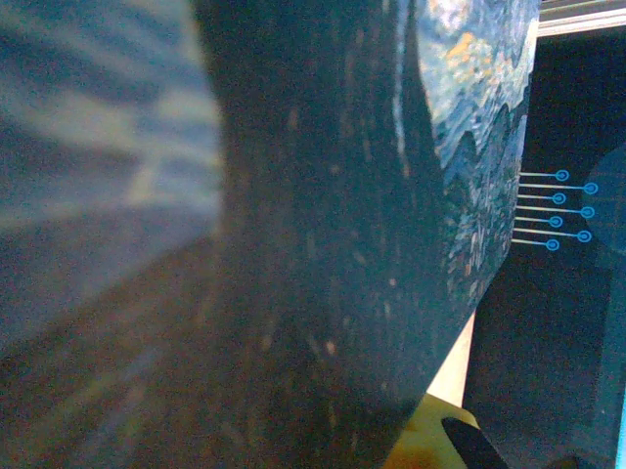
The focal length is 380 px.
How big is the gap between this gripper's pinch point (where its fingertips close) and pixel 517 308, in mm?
614

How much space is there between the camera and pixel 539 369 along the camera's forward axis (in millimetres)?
581

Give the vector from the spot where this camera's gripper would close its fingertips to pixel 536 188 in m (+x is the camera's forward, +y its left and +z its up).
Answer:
(0.517, -0.360, 0.108)

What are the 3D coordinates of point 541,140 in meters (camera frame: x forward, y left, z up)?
(0.613, -0.371, 0.153)

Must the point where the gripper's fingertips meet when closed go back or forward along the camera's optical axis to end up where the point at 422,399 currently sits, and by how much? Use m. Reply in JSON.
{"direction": "back", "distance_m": 0.026}

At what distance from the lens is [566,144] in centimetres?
59.4

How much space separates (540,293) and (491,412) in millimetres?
208

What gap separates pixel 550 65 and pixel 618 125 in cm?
14.3

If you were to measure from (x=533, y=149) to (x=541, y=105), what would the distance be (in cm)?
7.4

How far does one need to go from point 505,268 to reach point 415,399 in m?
0.632

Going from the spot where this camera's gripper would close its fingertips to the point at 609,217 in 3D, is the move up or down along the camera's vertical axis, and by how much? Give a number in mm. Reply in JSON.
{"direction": "up", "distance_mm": 59}

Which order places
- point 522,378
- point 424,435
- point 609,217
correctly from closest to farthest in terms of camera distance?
point 424,435, point 609,217, point 522,378

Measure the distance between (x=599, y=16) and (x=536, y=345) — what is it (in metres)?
0.510

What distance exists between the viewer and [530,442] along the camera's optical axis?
57.6 centimetres

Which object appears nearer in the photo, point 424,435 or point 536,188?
point 424,435

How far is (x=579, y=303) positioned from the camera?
0.564m

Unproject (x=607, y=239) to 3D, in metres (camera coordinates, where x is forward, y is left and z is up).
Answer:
(0.554, -0.434, -0.009)

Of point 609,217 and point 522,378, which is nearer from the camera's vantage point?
point 609,217

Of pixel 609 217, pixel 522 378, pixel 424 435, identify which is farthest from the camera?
pixel 522 378

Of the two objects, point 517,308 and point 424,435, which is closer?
point 424,435

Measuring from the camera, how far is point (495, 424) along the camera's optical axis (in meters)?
0.604

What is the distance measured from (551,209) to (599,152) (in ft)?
0.345

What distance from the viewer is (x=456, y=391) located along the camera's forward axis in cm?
52.0

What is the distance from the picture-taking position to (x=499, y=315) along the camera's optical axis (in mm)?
618

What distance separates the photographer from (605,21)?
0.570m

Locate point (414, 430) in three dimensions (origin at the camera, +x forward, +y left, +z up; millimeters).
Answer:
(58, -16, -30)

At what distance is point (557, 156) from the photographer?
599 mm
